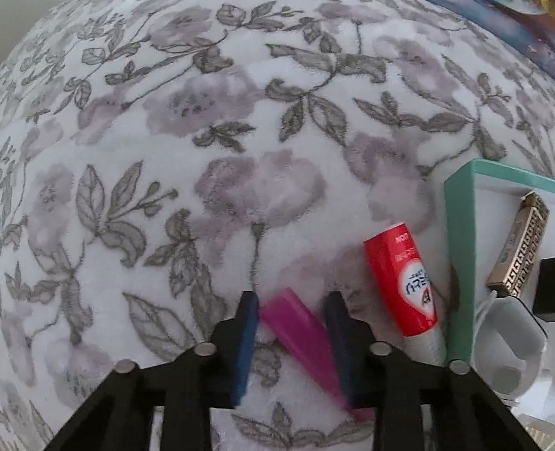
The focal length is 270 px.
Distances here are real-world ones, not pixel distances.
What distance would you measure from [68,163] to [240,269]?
156 mm

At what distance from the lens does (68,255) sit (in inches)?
5.33

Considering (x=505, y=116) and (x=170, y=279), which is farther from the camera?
(x=505, y=116)

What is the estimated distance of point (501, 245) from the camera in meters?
0.127

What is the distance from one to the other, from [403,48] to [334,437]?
28.0cm

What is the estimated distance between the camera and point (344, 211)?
13.8cm

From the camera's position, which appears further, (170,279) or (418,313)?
(170,279)

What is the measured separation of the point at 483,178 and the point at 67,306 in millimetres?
270

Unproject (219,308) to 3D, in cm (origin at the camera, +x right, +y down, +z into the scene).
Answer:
(-2.9, 4.1, 12.7)

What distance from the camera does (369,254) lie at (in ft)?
0.387

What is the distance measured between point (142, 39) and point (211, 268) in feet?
0.734

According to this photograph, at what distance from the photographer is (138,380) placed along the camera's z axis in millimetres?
63

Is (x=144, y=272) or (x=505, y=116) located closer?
(x=144, y=272)

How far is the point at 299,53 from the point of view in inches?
6.59

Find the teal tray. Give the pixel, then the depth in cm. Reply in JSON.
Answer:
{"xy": [457, 236], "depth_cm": 11.9}

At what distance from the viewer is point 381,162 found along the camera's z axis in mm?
144

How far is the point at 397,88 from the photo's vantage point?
0.517 ft

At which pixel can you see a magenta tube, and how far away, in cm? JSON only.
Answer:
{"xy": [299, 328], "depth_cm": 11.8}

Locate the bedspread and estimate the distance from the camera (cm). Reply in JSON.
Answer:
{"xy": [203, 126], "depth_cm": 15.3}

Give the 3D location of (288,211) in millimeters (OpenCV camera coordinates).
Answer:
(6, -7, 138)

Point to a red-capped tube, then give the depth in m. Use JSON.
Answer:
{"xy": [403, 280], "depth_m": 0.108}
